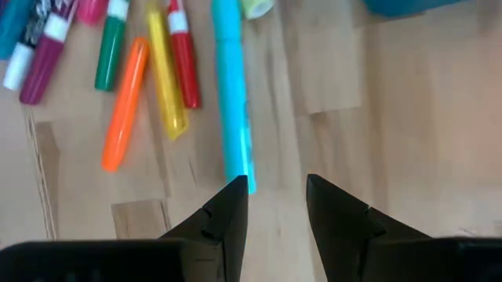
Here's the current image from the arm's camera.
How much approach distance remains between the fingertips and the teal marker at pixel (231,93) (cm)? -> 5.5 cm.
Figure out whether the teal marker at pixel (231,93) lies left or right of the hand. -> Left.
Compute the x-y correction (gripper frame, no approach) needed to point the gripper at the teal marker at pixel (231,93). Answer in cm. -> 2.4 cm to the left, 2.9 cm up.
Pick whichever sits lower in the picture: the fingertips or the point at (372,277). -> The point at (372,277).
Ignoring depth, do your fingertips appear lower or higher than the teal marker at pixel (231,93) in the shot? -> Lower.
